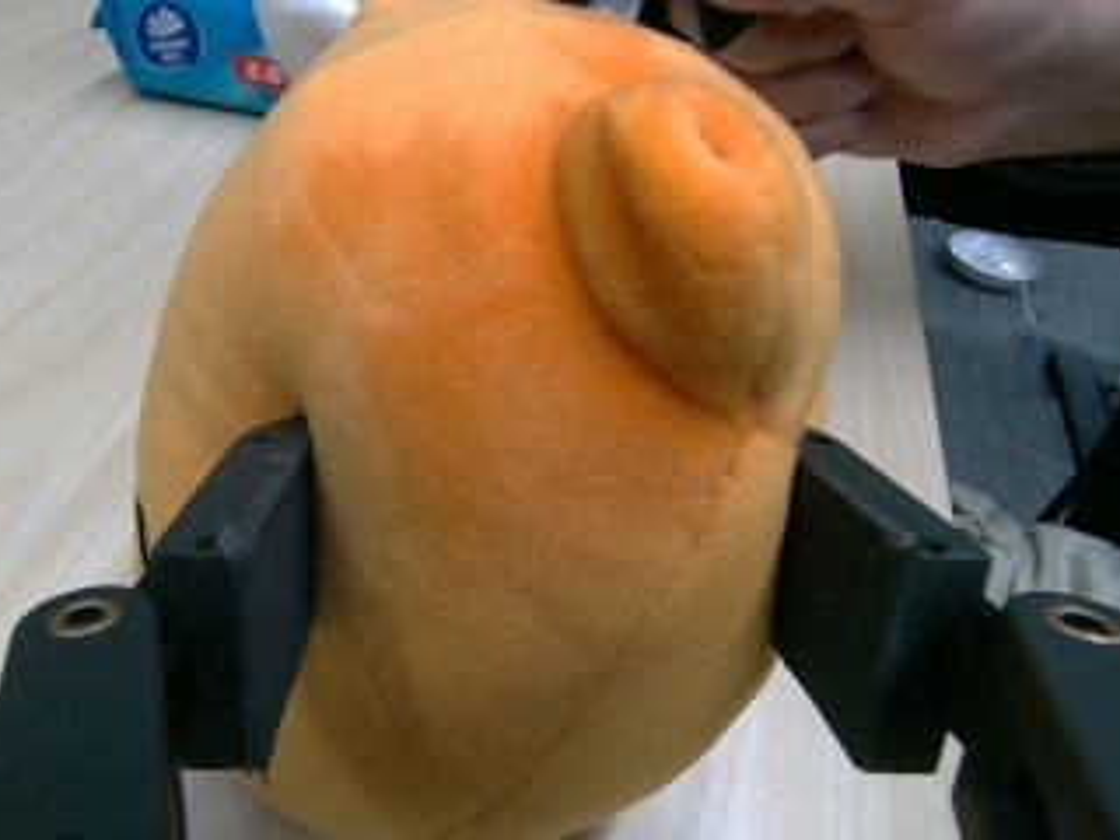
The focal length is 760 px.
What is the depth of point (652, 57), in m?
0.086
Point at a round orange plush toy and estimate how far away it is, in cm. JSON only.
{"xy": [509, 435], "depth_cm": 7.6}
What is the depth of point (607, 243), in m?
0.073
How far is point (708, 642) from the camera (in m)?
0.082
